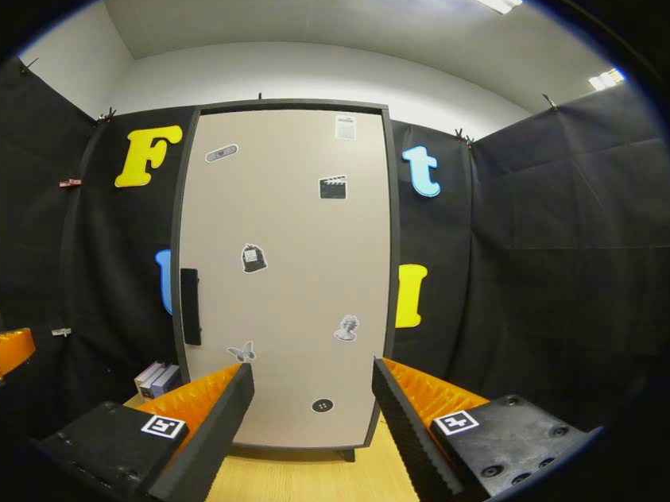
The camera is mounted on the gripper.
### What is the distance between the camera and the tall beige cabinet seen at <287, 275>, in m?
approximately 0.368m

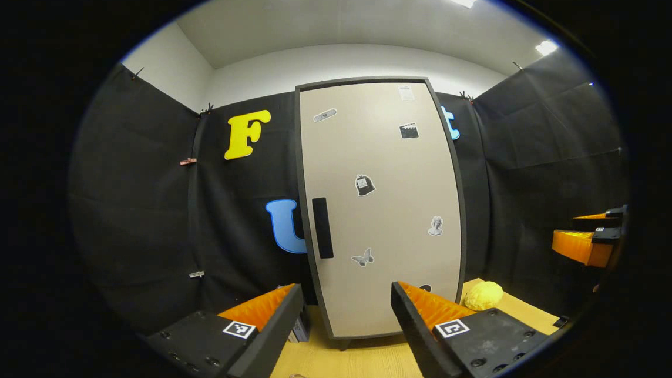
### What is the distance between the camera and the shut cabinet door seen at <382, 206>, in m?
approximately 0.397m

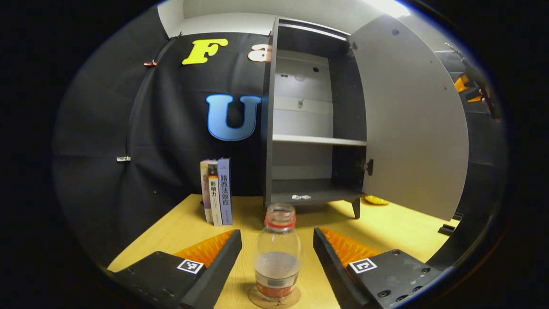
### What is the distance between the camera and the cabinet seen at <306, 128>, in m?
approximately 0.707m

